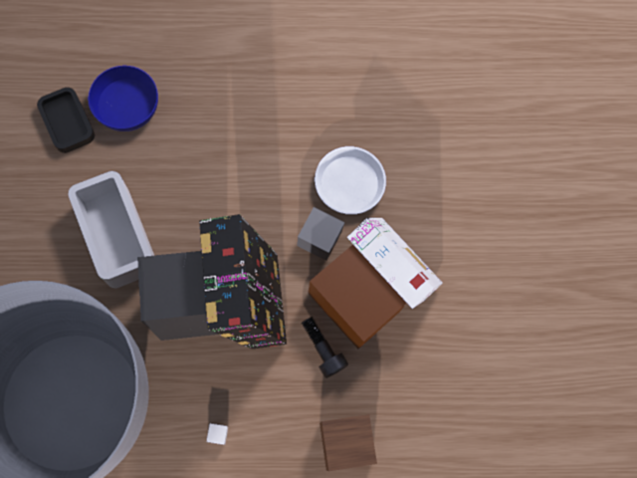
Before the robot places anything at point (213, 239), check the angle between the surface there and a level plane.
12 deg
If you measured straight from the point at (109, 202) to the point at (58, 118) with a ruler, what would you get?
125 millimeters
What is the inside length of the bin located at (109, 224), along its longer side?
100 millimeters
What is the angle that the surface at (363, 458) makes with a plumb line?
90 deg
